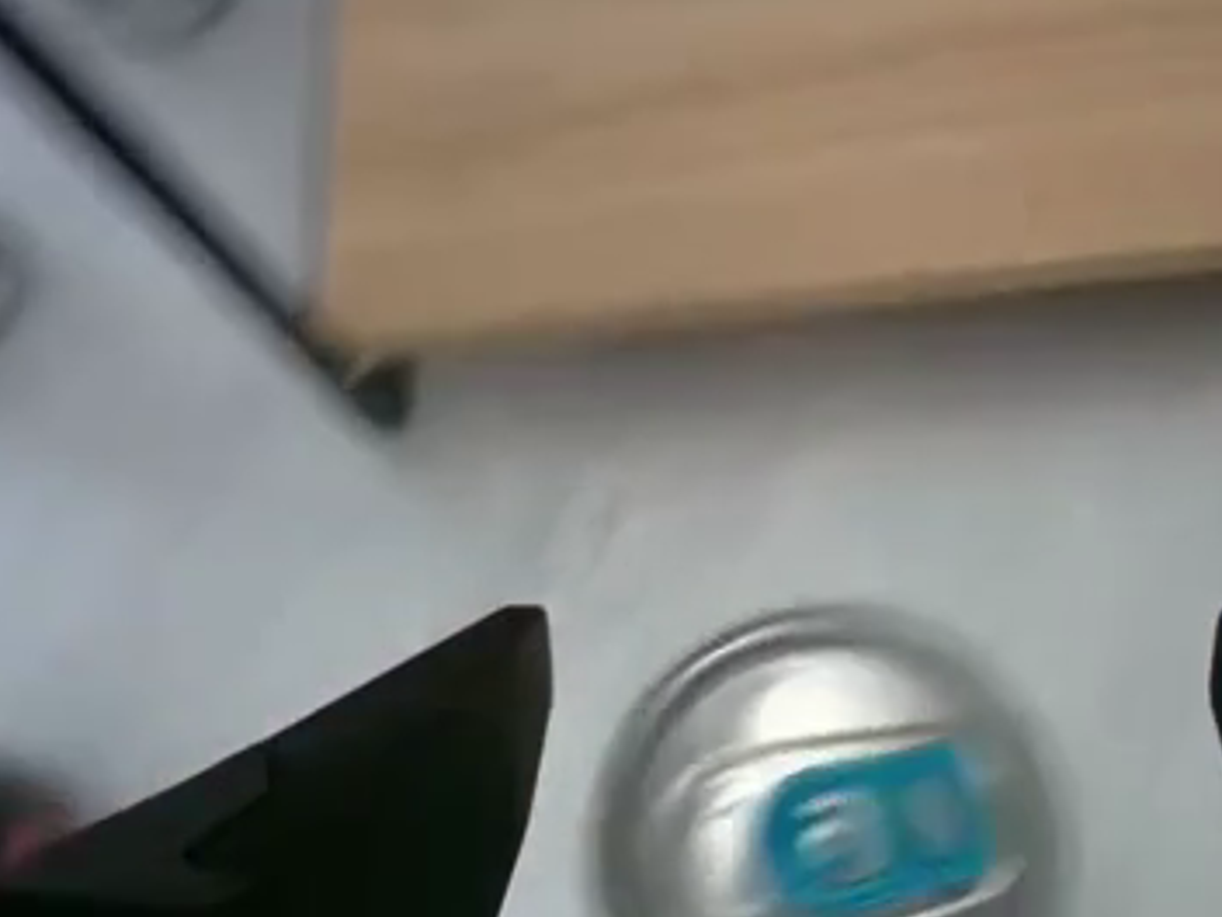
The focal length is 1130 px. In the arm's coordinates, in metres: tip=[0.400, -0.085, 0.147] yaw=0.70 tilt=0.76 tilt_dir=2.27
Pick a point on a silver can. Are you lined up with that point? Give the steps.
Silver can: at (824, 849)
Going straight down, the gripper lands at: (818, 818)
Gap right in the picture: about 0.002 m
Gap up in the picture: about -0.007 m
Picture right, in the arm's axes = (cos(yaw), sin(yaw)) = (cos(0.70), sin(0.70)) = (0.765, 0.644)
Picture up, in the arm's axes = (-sin(yaw), cos(yaw)) = (-0.644, 0.765)
Move = gap right * picture right + gap up * picture up = 0.002 * (0.765, 0.644) + (-0.007) * (-0.644, 0.765) = (0.006, -0.004) m
New position = tip + move = (0.400, -0.085) + (0.006, -0.004) = (0.406, -0.089) m
Length of the move = sqrt(0.006^2 + (-0.004)^2) = 0.007 m
Lined up (within 0.02 m)? 0.007 < 0.02, so yes
